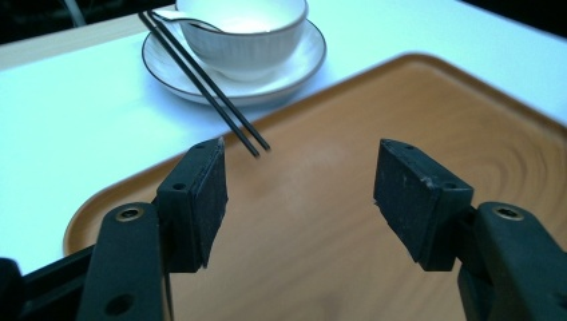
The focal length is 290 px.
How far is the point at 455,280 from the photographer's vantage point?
0.172 m

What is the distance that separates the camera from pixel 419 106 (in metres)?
0.278

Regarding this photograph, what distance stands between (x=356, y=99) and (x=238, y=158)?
0.132 metres

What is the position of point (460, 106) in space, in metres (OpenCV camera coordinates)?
(0.174, -0.052, 0.281)

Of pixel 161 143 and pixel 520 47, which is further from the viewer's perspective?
pixel 520 47

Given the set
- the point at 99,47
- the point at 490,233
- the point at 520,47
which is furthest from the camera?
the point at 520,47

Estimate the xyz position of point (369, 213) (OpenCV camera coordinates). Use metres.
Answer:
(0.060, 0.037, 0.198)

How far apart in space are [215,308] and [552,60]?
456 millimetres

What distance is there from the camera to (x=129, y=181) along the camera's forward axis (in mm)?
197

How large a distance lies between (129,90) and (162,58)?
45mm

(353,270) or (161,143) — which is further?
(161,143)

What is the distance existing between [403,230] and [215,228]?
0.192 ft

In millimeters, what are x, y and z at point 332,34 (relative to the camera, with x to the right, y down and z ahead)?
(63, -158, 361)

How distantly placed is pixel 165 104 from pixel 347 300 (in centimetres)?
22.2

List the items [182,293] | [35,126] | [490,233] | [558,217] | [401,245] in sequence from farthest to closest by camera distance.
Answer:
[35,126] > [558,217] > [401,245] > [182,293] > [490,233]

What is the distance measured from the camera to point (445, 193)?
0.073m

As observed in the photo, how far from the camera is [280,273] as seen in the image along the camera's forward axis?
16.9 centimetres

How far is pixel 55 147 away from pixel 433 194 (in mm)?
264

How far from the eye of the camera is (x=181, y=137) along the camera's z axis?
0.243 metres

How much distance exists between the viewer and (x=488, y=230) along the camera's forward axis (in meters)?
0.065

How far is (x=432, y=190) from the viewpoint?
0.247 feet

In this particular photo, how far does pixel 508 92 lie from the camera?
303 millimetres

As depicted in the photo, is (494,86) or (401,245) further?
(494,86)
